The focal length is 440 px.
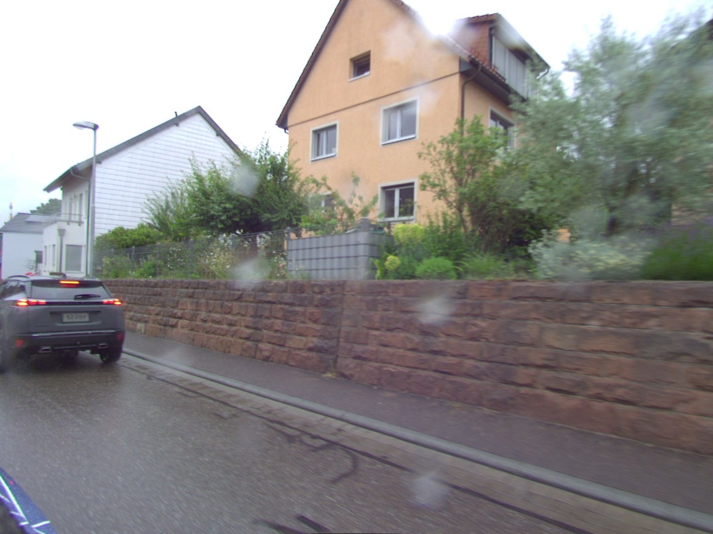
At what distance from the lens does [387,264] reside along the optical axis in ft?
25.3

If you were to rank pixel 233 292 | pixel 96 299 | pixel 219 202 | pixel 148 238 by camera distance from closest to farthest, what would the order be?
1. pixel 96 299
2. pixel 233 292
3. pixel 219 202
4. pixel 148 238

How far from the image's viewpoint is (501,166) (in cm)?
871

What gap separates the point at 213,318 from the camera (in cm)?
924

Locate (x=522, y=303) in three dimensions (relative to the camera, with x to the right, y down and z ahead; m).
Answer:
(1.87, 0.40, 5.02)

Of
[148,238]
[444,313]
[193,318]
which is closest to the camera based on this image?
[444,313]

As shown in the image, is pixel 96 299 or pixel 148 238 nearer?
pixel 96 299

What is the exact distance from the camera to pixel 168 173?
2611 cm

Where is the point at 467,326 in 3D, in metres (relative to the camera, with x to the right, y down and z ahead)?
(1.32, 0.69, 5.29)

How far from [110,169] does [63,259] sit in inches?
217

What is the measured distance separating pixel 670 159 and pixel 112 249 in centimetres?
1912

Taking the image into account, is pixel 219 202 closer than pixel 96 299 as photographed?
No

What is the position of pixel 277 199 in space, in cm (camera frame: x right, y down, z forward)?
(-225, -188, 1266)

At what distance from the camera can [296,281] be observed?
301 inches

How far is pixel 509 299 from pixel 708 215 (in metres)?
2.18

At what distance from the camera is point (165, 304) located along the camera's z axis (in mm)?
10991

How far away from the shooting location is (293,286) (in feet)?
25.0

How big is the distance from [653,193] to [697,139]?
26.4 inches

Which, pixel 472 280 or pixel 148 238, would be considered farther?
pixel 148 238

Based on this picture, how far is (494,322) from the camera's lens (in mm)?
5118

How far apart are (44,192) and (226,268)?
2662 cm

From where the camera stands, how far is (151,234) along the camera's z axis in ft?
63.4

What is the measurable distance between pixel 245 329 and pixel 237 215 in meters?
4.82
